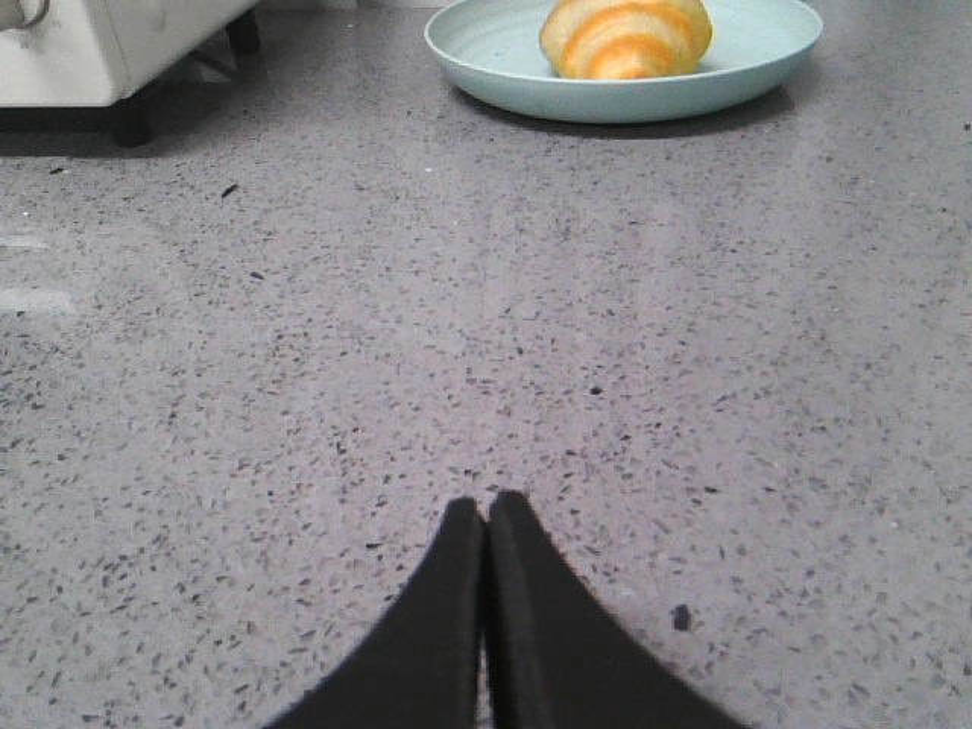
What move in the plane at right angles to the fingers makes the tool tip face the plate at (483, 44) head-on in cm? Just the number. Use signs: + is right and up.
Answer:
0.0, 8.4
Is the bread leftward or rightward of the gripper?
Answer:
right
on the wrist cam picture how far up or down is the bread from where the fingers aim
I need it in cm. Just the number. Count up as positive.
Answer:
8.4
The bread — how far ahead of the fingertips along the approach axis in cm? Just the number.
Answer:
28.2
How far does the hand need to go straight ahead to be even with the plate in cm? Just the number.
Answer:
37.9
